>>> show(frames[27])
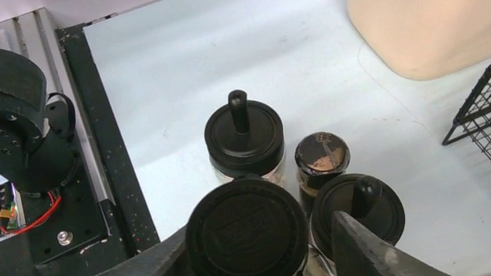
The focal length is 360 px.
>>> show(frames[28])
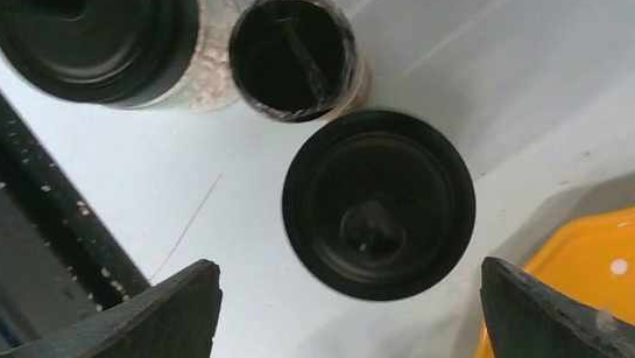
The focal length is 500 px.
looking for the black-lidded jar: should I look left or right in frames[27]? right
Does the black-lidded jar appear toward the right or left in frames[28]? left
